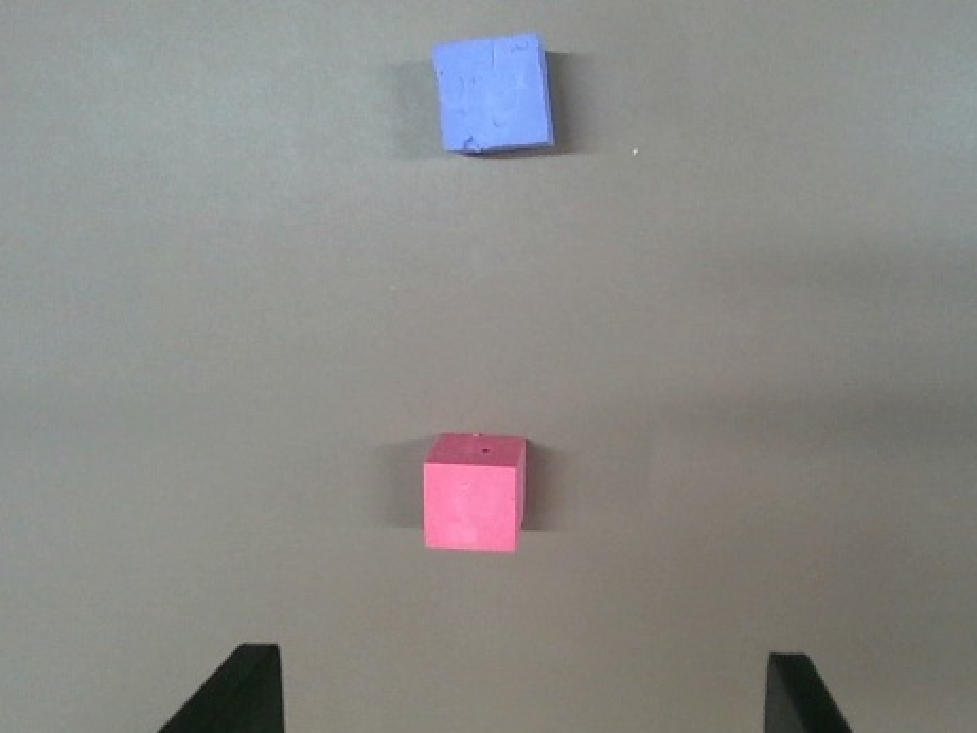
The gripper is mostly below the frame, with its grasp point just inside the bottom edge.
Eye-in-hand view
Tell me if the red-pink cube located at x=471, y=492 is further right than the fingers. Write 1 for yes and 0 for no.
0
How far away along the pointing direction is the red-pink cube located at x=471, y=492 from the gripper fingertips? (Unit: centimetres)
About 36.0 centimeters.
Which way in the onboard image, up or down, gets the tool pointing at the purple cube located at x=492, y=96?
Up.
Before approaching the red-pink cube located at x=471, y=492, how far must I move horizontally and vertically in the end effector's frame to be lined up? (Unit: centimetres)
Left 5.8 centimeters / down 3.6 centimeters.
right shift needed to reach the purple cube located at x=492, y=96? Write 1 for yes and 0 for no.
0
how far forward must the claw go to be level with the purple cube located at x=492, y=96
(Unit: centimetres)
About 32.0 centimeters.
